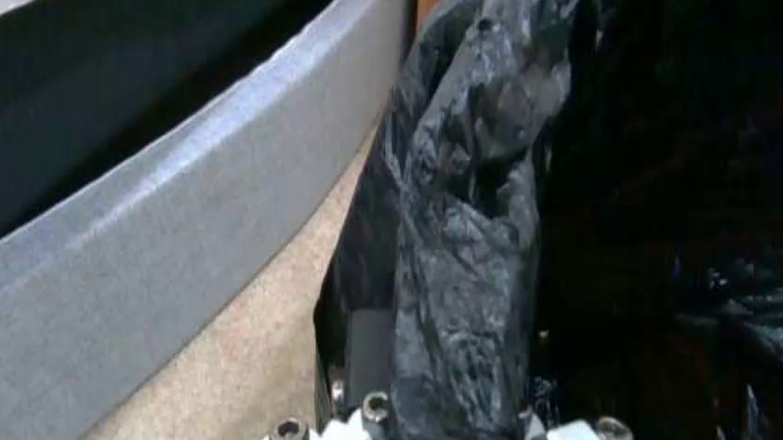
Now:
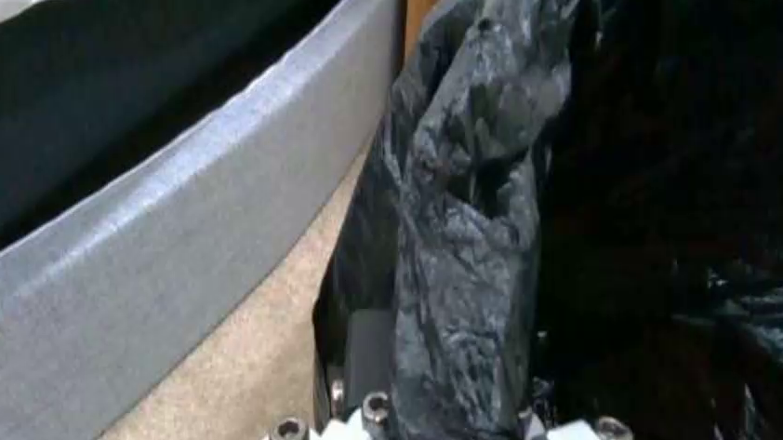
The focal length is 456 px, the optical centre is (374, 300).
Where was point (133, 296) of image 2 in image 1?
[144, 276]
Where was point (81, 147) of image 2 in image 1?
[97, 128]
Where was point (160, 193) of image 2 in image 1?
[172, 175]
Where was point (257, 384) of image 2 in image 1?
[262, 366]
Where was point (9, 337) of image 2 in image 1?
[27, 310]
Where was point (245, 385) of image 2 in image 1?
[250, 367]
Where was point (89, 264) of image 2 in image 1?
[104, 242]
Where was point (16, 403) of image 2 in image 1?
[30, 377]
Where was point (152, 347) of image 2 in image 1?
[160, 328]
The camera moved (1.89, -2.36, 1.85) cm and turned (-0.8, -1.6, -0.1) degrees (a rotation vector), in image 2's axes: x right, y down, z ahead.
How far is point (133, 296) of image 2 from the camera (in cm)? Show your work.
In image 1: (144, 276)
Lens distortion: small
Corrected for the turn = (144, 276) rotated by (0.8, 1.6, 0.1) degrees = (160, 270)
Disparity in x = 160 - 133 = 27 px
Pixels from centre = 160 - 374 = -214 px
Depth = (focal length * move right - pixels from centre * move ahead) / disparity = (456 * 1.89 - (-214) * 1.85) / 27 = (861.84 - (-395.9)) / 27 = 1257.74 / 27 = 46.6 cm
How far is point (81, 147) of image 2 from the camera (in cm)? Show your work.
In image 1: (97, 128)
Lens distortion: small, but non-square pixels can throw off triangulation
Depth ~ 40.8 cm
